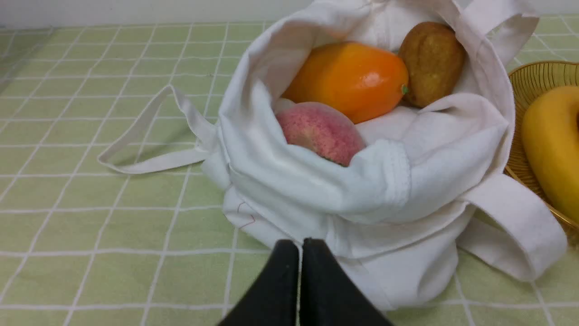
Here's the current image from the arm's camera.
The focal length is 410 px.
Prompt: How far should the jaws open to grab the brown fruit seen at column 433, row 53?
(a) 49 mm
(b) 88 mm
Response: a

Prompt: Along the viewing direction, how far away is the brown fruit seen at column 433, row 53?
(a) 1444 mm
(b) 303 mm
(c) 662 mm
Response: b

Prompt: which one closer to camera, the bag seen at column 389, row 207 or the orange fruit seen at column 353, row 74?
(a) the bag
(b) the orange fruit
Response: a

